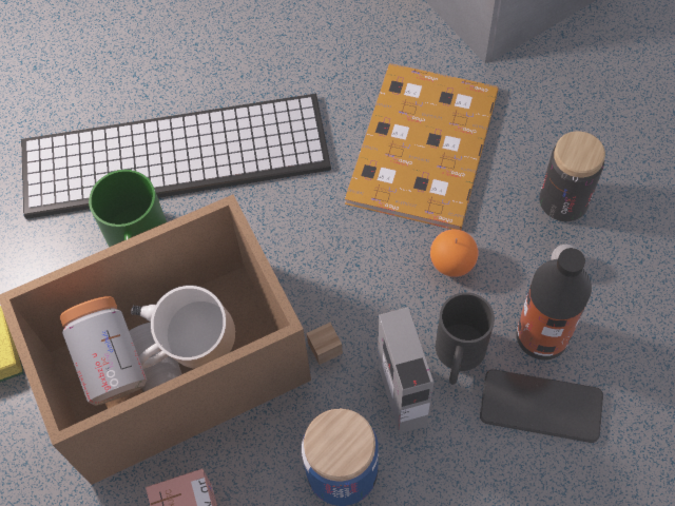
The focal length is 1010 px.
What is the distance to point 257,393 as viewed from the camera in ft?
4.106

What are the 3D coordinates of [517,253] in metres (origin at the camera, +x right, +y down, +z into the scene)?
(0.246, 0.001, 1.375)

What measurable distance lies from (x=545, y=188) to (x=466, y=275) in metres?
0.159

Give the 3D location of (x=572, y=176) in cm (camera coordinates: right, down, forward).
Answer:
(30.2, -9.8, 129.4)

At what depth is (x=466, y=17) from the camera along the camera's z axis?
1495mm

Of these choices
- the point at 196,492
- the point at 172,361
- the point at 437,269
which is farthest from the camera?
the point at 437,269

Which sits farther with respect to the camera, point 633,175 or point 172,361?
point 633,175

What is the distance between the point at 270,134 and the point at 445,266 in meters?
0.332

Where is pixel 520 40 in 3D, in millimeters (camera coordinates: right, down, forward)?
(278, -323, 1527)

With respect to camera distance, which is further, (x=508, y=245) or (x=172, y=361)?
(x=508, y=245)

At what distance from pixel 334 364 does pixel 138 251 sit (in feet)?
0.957

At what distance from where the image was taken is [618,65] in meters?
1.514

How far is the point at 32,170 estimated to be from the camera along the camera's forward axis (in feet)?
4.725

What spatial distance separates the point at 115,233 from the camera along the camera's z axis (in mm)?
1318

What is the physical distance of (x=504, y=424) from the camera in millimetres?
1257

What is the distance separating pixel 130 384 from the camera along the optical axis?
1.150 m

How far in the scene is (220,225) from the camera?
49.52 inches

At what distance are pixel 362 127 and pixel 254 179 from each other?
0.180m

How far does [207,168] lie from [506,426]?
550 mm

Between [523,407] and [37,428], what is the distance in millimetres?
614

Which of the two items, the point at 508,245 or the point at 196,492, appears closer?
the point at 196,492

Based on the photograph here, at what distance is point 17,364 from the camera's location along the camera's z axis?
1.294 meters

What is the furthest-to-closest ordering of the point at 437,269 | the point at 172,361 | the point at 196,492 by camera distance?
the point at 437,269, the point at 172,361, the point at 196,492
